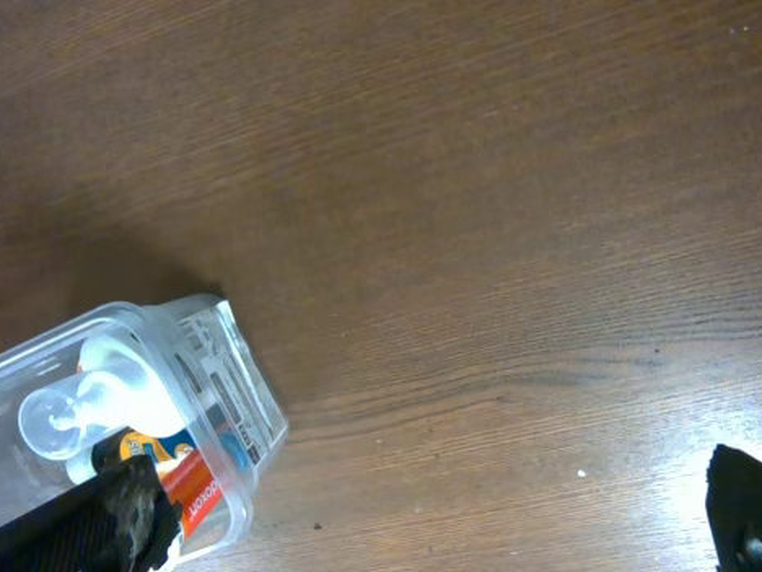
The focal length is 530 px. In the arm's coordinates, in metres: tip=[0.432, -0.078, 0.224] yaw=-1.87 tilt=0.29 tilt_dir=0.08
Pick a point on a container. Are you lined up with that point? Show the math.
Container: pixel (152, 364)
Where the gripper would land: (457, 287)
Error right in the image: about -0.139 m
Error up in the image: about -0.025 m
Image right, in the arm's axes = (cos(yaw), sin(yaw)) = (cos(-1.87), sin(-1.87)) = (-0.295, -0.956)
Image up, in the arm's axes = (-sin(yaw), cos(yaw)) = (0.956, -0.295)
Move = error right * image right + error up * image up = -0.139 * (-0.295, -0.956) + (-0.025) * (0.956, -0.295) = (0.017, 0.140) m
New position = tip + move = (0.432, -0.078) + (0.017, 0.140) = (0.449, 0.062) m
Distance to move = sqrt(0.017^2 + 0.140^2) = 0.141 m
Lined up (within 0.02 m)? 0.141 >= 0.02, so no
